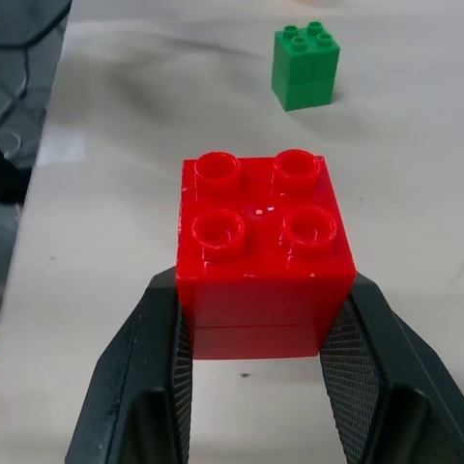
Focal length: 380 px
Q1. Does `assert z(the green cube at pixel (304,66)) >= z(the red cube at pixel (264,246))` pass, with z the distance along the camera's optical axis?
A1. Yes.

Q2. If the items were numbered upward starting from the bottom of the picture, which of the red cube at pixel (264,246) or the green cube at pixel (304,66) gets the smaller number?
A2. The red cube.

